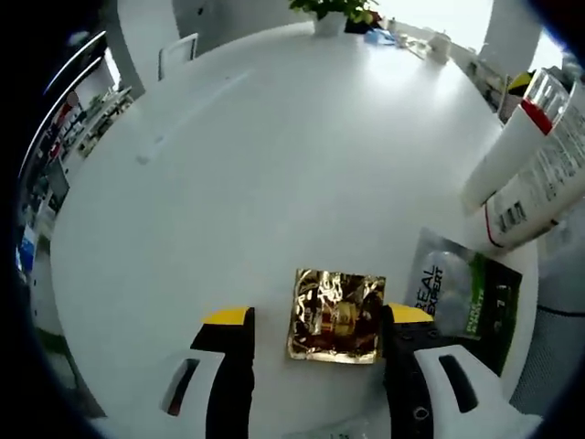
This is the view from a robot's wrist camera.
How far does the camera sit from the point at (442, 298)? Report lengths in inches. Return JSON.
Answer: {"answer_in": 4.5}
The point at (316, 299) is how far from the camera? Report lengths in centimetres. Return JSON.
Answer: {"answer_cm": 12.0}
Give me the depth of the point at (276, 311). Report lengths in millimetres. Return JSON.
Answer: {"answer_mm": 120}
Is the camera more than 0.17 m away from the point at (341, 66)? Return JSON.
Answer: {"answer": true}
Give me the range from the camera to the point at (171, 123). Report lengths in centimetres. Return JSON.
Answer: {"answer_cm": 23.0}
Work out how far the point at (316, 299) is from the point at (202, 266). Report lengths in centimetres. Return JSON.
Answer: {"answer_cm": 9.2}
